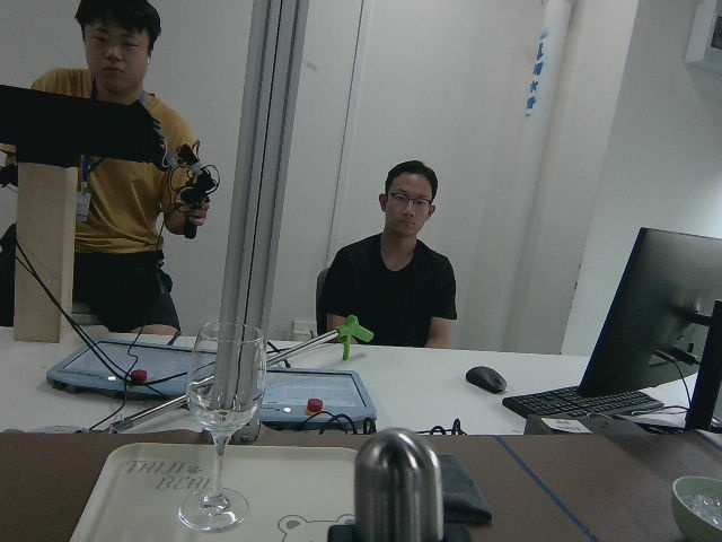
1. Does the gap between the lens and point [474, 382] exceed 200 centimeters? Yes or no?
No
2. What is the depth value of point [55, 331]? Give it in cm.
About 119.7 centimeters
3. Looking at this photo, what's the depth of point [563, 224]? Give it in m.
About 2.379 meters
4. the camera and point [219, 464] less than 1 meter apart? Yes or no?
Yes
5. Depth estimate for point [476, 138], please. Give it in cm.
About 274.2 centimeters
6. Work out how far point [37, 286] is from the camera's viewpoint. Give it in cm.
About 116.4 centimeters
